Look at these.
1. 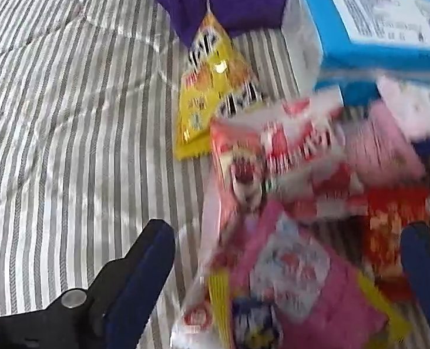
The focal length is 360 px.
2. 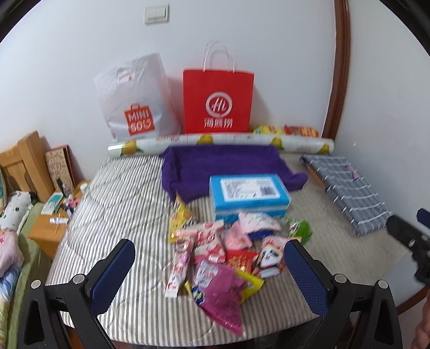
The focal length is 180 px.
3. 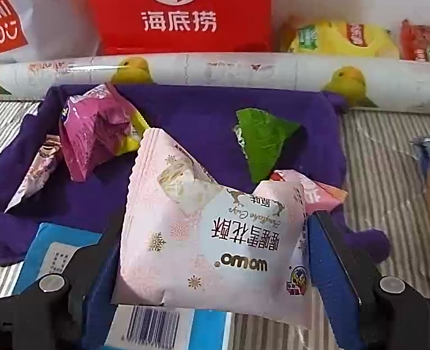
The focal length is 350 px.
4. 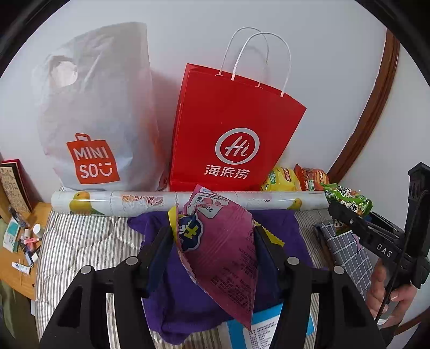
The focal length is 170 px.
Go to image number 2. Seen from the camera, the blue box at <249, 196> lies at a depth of 0.336 m.
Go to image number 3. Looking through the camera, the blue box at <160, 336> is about 0.191 m away.
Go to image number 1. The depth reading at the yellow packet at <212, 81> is 0.200 m.
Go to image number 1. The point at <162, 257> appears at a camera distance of 0.105 m.
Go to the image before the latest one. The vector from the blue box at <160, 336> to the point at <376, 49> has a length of 0.420 m.
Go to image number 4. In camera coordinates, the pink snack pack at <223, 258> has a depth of 0.098 m.
